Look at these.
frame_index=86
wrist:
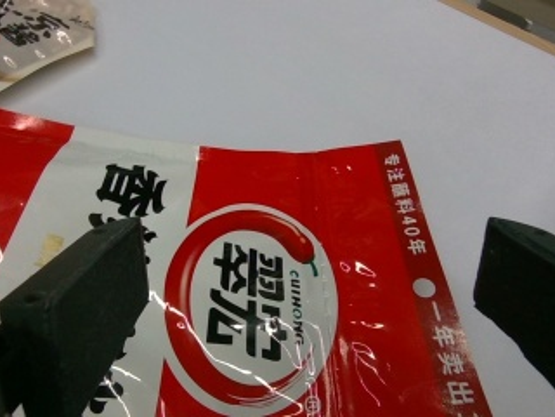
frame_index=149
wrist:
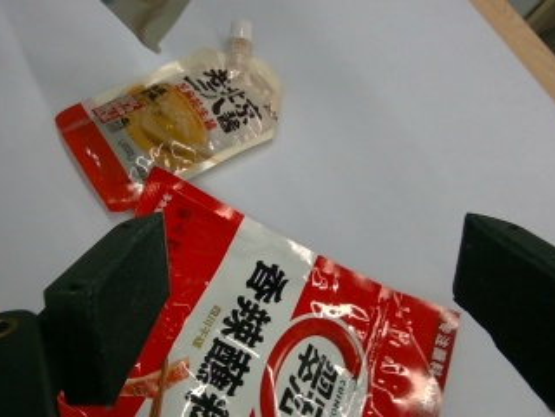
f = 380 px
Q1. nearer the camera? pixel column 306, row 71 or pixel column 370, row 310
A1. Pixel column 370, row 310

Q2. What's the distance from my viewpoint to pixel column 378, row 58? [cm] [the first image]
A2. 27.4 cm

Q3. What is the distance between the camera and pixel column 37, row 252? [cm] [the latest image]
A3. 22.8 cm

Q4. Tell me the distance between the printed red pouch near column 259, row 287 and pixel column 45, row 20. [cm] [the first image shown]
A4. 19.8 cm

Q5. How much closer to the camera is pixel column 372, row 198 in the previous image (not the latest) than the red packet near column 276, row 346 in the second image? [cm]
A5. 5.7 cm

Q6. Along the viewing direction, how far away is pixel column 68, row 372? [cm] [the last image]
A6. 6.3 cm

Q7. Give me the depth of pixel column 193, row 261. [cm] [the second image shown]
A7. 22.3 cm

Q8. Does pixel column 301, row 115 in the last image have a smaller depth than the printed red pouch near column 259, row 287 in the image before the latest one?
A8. Nope

